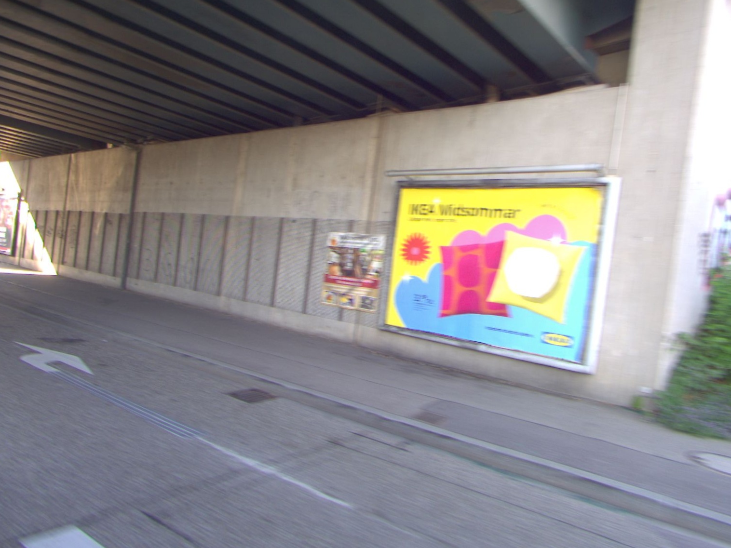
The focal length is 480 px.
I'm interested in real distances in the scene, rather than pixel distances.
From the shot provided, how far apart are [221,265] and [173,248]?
8.12 ft

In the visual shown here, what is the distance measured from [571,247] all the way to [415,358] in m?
3.28

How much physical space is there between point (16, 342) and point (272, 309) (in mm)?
4826

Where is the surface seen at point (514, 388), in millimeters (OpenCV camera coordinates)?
(2239, 1661, 6991)

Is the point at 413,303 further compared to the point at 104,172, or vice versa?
the point at 104,172

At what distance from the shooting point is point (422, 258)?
28.1 ft

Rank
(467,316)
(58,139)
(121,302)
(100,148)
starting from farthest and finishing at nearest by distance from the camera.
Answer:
(100,148), (58,139), (121,302), (467,316)

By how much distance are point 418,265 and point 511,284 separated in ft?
5.87

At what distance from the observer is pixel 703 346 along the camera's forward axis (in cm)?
656

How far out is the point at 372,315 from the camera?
30.6 feet

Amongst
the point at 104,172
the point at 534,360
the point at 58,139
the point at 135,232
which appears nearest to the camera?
the point at 534,360

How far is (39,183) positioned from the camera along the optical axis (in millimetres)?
20824

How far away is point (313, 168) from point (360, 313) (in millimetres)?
3364

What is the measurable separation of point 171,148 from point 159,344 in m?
8.41

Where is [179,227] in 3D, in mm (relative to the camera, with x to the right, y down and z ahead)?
(-5272, -1263, 13854)

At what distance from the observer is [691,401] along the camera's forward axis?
622cm

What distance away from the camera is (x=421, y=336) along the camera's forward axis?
27.6ft

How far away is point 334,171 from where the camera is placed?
33.7ft

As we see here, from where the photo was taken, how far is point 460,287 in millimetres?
8036

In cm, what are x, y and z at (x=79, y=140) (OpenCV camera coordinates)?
(-1138, -510, 1981)

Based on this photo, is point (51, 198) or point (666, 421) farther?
point (51, 198)

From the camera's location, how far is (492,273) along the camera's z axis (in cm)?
769
